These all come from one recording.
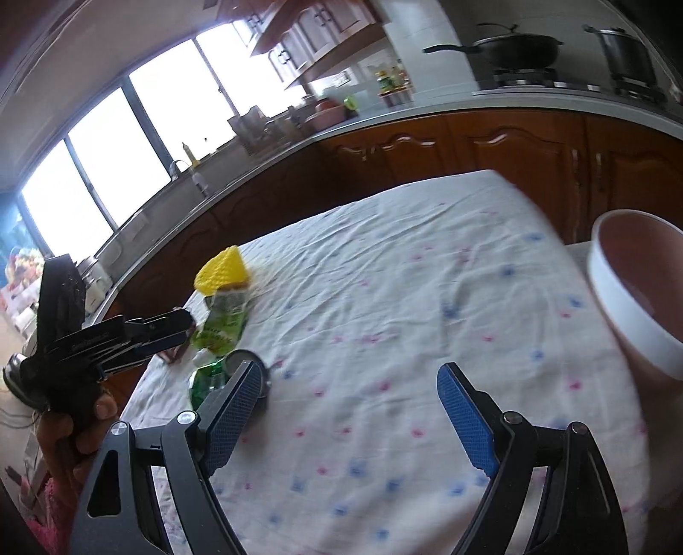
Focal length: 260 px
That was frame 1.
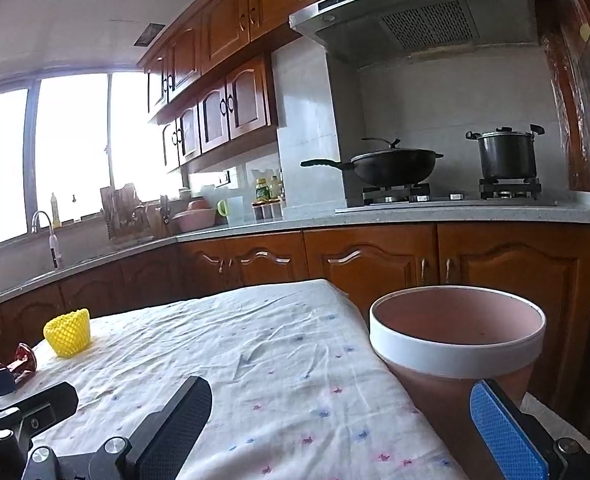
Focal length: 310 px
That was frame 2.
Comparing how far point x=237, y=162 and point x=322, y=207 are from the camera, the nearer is point x=322, y=207.
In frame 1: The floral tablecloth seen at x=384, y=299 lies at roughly 0.269 metres from the camera.
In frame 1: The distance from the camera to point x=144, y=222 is 1.384 metres.
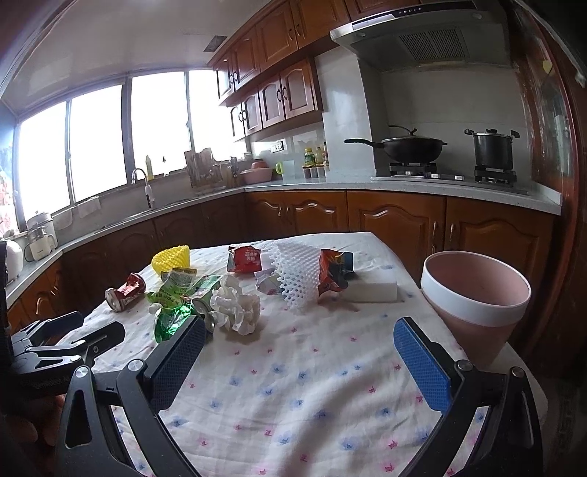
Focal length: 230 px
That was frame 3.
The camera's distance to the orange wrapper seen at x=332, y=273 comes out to 0.304 metres.
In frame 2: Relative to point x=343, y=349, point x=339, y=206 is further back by 1.010 metres.
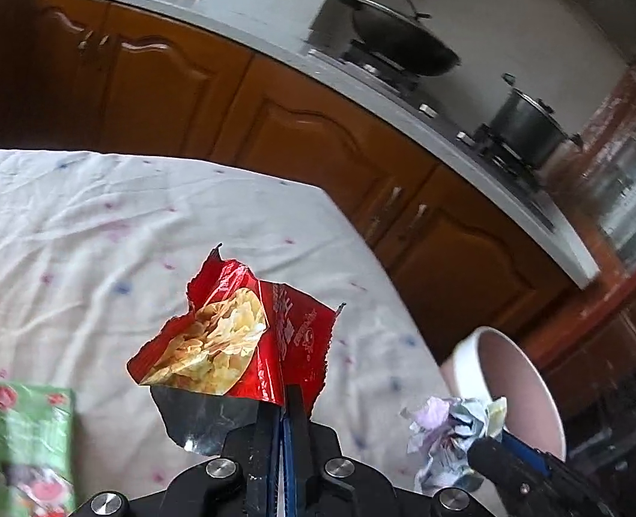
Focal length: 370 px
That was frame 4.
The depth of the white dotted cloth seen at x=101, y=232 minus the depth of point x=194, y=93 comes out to -0.531 metres.
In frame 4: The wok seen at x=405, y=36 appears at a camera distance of 0.800 metres.
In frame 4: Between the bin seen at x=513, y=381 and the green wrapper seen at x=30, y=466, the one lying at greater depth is the bin.
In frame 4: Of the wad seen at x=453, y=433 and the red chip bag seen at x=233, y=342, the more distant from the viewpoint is the wad.
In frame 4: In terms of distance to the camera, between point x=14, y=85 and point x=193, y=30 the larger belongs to point x=14, y=85.
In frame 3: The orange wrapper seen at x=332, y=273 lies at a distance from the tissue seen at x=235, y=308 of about 0.136 metres.
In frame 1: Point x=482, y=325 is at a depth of 0.194 metres.
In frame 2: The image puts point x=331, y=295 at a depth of 0.505 metres.
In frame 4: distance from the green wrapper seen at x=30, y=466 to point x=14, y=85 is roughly 1.366 metres
